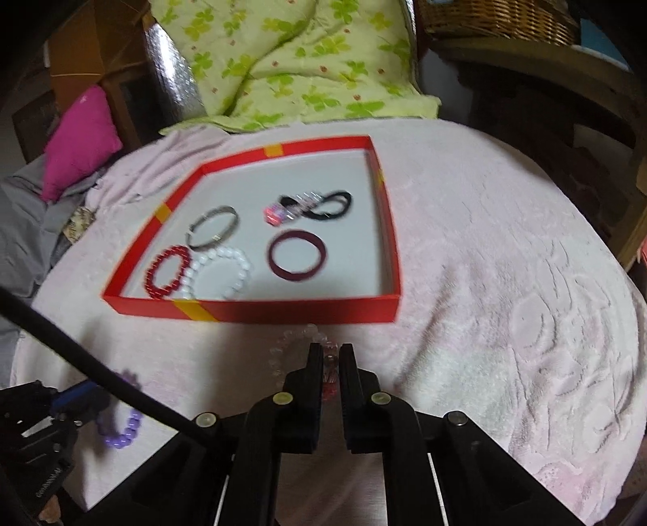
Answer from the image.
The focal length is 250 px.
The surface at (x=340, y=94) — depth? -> about 21.3 in
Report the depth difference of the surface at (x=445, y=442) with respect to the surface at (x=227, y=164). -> about -10.7 in
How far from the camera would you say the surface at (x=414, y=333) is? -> about 6.0 in
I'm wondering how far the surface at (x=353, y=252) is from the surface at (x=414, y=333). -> about 3.1 in
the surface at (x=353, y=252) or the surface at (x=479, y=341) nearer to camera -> the surface at (x=479, y=341)
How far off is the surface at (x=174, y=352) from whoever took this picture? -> about 6.3 in
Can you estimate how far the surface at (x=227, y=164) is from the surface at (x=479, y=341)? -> about 15.5 in
